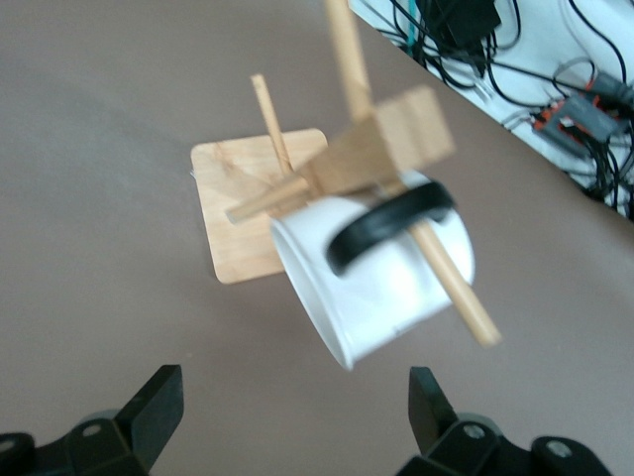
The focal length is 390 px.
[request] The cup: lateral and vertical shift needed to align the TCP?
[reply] right: 1.7 inches / up: 1.4 inches
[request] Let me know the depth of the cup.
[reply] 7.4 inches
